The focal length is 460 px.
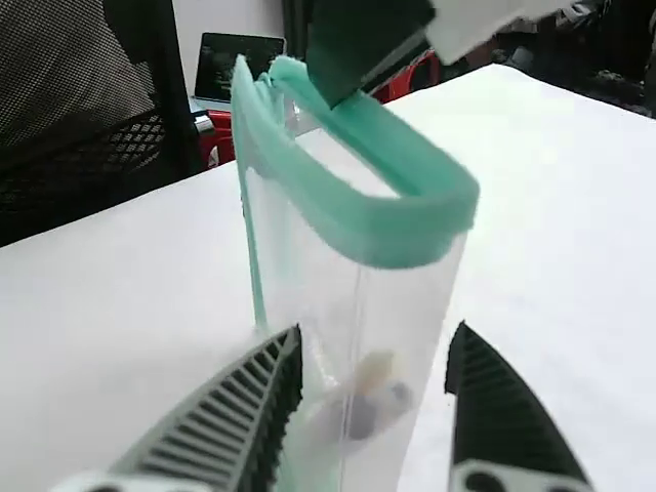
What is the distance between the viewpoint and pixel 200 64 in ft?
4.009

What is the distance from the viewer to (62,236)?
1.368 ft

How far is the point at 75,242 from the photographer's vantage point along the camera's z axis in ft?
1.342

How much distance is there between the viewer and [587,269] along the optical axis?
1.174 feet

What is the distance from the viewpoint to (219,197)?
45.4cm

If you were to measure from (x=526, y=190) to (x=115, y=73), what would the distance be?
55.2 centimetres

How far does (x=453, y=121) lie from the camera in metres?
0.563

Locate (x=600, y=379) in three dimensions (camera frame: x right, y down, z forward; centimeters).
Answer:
(16.7, 8.2, 28.6)

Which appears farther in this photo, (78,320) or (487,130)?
(487,130)

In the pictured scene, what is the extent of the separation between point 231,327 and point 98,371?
88mm

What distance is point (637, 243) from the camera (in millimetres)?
375

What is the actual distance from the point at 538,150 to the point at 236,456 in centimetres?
49.9

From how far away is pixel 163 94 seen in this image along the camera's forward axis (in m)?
0.670

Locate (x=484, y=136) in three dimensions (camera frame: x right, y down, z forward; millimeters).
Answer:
(178, -125, 530)

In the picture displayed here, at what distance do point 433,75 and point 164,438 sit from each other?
5.809 feet

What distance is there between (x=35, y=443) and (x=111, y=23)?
1.793 feet

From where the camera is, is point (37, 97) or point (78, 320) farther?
point (37, 97)

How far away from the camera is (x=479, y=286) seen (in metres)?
0.352

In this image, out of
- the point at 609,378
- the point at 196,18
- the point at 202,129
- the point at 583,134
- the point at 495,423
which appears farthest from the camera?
the point at 196,18

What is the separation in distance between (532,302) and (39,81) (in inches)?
24.40

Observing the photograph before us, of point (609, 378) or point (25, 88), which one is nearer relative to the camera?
point (609, 378)

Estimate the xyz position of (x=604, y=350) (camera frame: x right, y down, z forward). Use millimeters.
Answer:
(179, 67, 302)

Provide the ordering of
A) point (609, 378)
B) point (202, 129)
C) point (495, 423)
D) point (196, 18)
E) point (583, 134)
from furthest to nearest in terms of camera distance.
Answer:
1. point (196, 18)
2. point (202, 129)
3. point (583, 134)
4. point (609, 378)
5. point (495, 423)
